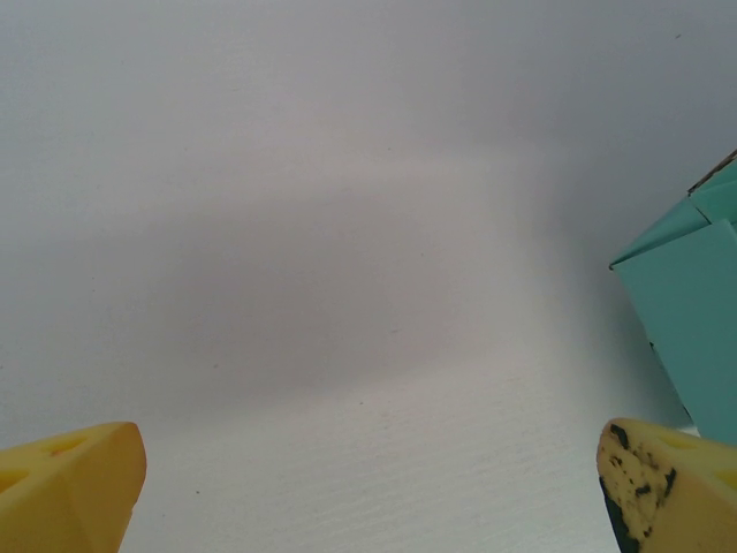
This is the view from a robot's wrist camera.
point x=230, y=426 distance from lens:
18.4 centimeters.
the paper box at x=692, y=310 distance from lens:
17.3 centimeters.
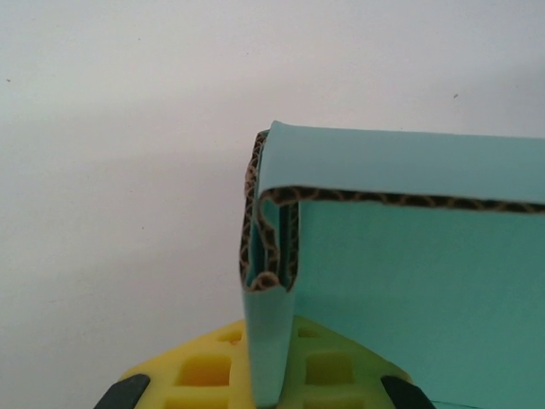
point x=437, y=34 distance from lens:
26.7 centimeters.
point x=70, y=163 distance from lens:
17.0 centimeters.
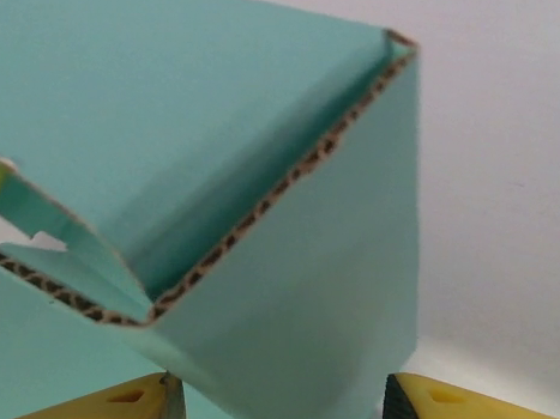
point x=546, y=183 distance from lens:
14.1 centimeters.
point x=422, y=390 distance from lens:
8.0 centimeters.
